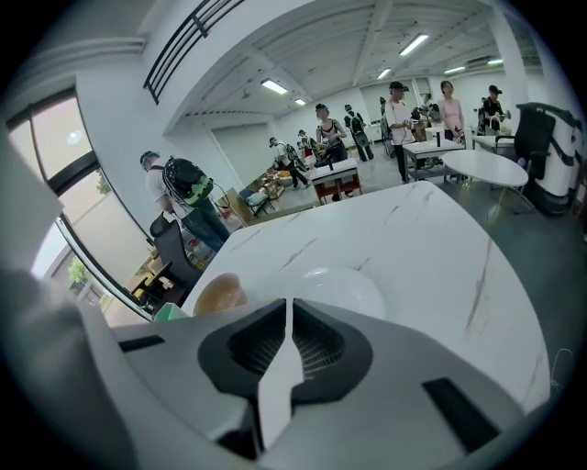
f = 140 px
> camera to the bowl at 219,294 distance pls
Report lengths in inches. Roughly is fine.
10
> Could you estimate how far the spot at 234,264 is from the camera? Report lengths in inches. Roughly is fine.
15
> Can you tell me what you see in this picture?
Your gripper is over a white table holding a plate and a brown bowl-shaped object, while several people stand and work around other tables in a large bright room.
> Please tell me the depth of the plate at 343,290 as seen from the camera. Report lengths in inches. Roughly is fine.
8
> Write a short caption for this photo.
A gripper reaches over a marble-patterned table in a busy workshop.
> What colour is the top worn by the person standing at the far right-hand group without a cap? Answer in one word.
Pink
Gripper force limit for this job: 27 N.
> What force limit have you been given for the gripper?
27 N
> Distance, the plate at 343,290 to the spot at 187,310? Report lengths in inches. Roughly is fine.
16
